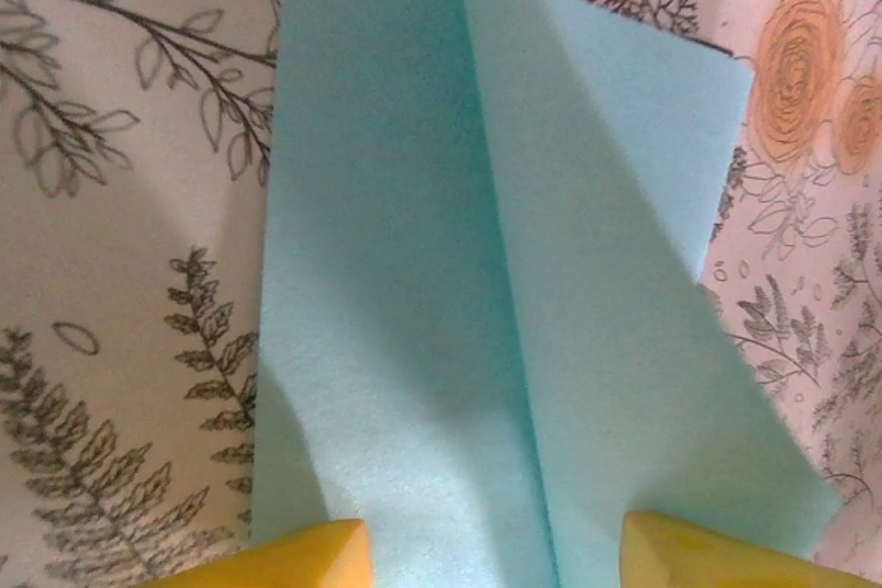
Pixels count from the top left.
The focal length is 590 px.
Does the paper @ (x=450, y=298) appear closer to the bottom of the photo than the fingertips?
no
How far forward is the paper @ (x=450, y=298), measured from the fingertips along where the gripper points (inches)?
0.7
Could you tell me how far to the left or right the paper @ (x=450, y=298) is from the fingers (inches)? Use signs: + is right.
-0.3
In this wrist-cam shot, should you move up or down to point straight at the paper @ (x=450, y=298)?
up
